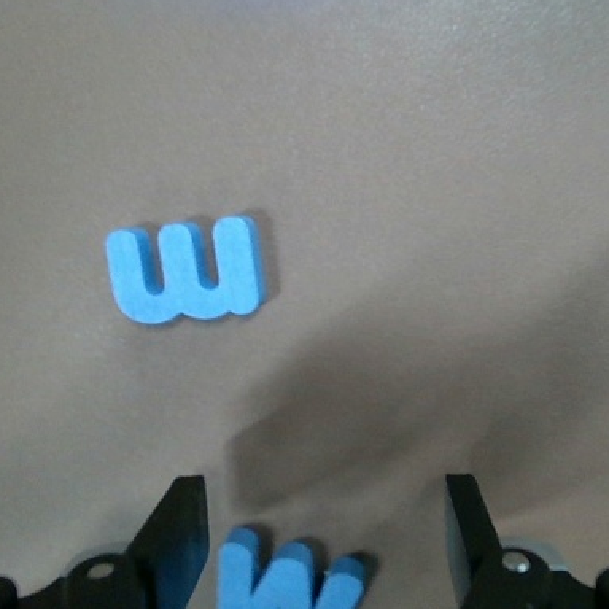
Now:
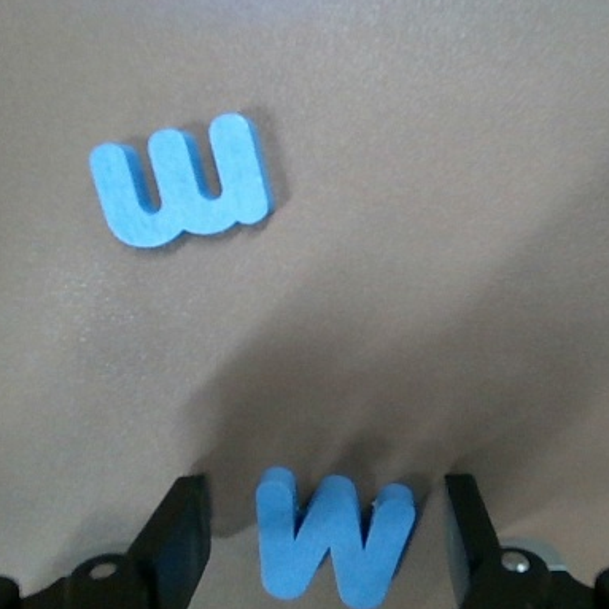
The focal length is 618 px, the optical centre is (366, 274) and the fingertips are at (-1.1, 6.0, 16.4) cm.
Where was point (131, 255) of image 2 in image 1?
[133, 325]
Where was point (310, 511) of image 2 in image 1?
[267, 574]
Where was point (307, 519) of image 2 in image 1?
[263, 581]
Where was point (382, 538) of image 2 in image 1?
[330, 606]
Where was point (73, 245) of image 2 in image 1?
[83, 310]
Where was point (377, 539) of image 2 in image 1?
[325, 607]
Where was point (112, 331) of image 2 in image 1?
[109, 388]
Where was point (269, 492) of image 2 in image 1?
[231, 553]
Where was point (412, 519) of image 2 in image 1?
[359, 591]
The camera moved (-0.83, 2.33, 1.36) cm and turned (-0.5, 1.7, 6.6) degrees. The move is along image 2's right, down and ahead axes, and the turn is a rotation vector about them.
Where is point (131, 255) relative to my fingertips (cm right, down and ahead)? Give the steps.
In image 1: (133, 325)
Lens distortion: small
Corrected for the turn = (133, 325) rotated by (0.5, -1.7, -6.6) degrees = (119, 348)
Disparity in y = 348 − 255 = 93 px
Pixels from centre = 348 − 274 = 74 px
Depth = (focal length × move down − pixels from centre × move ahead) / disparity = (618 × 2.33 − 74 × 1.36) / 93 = (1439.94 − 100.64) / 93 = 1339.3 / 93 = 14.4 cm
Right of the camera = (x − centre x) × depth / focal length = (131 − 366) × 14.4 / 618 = -5.5 cm
Down from the camera = (y − centre y) × depth / focal length = (255 − 274) × 14.4 / 618 = -0.4 cm
Offset = (right, down, depth) − fingertips = (-5.5, -0.4, 14.4) − (-1.1, 6.0, 16.4) = (-4.4, -6.4, -2.0) cm
If I closed now, would that point be between the fingertips? no
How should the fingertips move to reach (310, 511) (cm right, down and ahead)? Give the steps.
In image 1: (267, 574)
Lens distortion: small
Corrected for the turn = (267, 574) rotated by (0.5, -1.7, -6.6) degrees = (284, 579)
Disparity in y = 579 − 511 = 68 px
Pixels from centre = 579 − 274 = 305 px
Depth = (focal length × move down − pixels from centre × move ahead) / disparity = (618 × 2.33 − 305 × 1.36) / 68 = (1439.94 − 414.8) / 68 = 1025.14 / 68 = 15.1 cm
Right of the camera = (x − centre x) × depth / focal length = (310 − 366) × 15.1 / 618 = -1.4 cm
Down from the camera = (y − centre y) × depth / focal length = (511 − 274) × 15.1 / 618 = 5.8 cm
Offset = (right, down, depth) − fingertips = (-1.4, 5.8, 15.1) − (-1.1, 6.0, 16.4) = (-0.3, -0.2, -1.3) cm
If I closed now, would that point be between the fingertips? yes
